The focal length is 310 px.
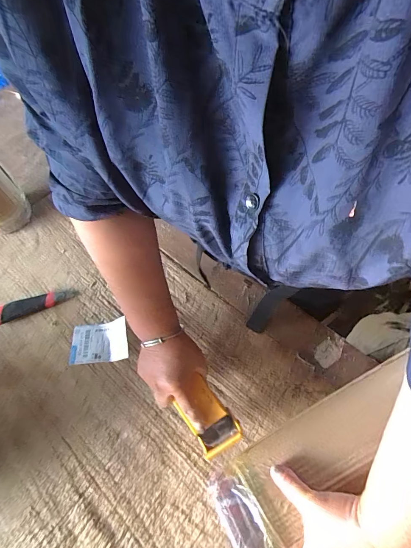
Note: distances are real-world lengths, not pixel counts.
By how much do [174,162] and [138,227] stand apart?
0.623ft

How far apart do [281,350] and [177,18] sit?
0.542 meters

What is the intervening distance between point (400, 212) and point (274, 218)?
8.0cm

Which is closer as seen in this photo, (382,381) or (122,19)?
(122,19)

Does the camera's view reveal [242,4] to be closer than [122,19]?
Yes

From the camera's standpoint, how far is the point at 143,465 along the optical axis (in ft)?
1.649

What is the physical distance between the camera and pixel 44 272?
0.676 m

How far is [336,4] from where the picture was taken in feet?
0.424

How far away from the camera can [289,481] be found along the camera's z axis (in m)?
0.375

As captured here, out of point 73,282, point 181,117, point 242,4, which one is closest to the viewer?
point 242,4

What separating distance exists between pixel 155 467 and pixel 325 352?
0.358 meters

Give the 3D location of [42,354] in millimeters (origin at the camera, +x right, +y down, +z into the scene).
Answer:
(-313, 153, 584)

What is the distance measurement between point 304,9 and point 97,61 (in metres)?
0.114

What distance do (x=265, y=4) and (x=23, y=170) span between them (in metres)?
2.047

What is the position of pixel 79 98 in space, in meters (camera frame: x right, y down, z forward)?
(-0.084, -0.118, 0.200)

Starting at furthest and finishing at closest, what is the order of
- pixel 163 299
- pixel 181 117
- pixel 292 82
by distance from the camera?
pixel 163 299 > pixel 181 117 > pixel 292 82

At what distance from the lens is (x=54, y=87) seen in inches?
7.59

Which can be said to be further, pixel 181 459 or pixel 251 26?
pixel 181 459

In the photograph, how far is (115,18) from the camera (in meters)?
0.165

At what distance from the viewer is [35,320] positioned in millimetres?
613

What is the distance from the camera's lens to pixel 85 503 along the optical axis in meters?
0.477

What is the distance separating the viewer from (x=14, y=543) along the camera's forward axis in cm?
44.9

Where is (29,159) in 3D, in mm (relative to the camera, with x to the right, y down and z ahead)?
(-1101, -715, 1876)
